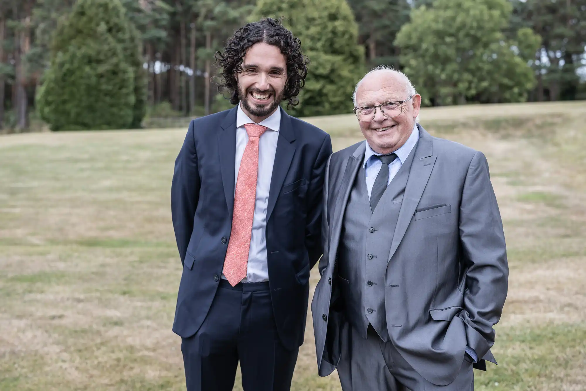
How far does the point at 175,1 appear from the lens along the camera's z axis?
142ft

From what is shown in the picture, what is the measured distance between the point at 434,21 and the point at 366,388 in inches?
1418

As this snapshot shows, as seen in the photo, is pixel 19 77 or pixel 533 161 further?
pixel 19 77

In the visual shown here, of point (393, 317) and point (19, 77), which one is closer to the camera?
point (393, 317)

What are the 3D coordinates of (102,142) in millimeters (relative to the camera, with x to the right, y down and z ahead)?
(-6521, -1820, 19016)

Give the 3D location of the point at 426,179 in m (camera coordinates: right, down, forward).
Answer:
(0.60, -0.07, 2.48)

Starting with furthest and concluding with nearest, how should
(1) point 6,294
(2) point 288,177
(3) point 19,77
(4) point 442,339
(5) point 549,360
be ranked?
1. (3) point 19,77
2. (1) point 6,294
3. (5) point 549,360
4. (2) point 288,177
5. (4) point 442,339

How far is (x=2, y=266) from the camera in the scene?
7949 millimetres

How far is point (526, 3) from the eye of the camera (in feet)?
139

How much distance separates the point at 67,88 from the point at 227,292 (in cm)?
2494

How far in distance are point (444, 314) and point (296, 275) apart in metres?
0.83

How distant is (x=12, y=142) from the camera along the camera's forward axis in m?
19.4

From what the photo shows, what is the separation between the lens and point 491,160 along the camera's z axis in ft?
50.2

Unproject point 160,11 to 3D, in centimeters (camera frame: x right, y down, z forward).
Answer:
(-952, -1319, 3978)

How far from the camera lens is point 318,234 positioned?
318 cm

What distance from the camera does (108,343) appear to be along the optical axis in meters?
5.46

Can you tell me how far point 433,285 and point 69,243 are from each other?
8245 mm

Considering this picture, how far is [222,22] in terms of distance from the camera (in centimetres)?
3781

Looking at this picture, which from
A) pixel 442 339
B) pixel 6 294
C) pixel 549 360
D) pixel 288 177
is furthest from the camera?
pixel 6 294

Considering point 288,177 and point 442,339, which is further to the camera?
point 288,177

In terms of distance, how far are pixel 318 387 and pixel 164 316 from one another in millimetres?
2263

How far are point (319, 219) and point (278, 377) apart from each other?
0.89 m

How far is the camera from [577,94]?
40.3 metres
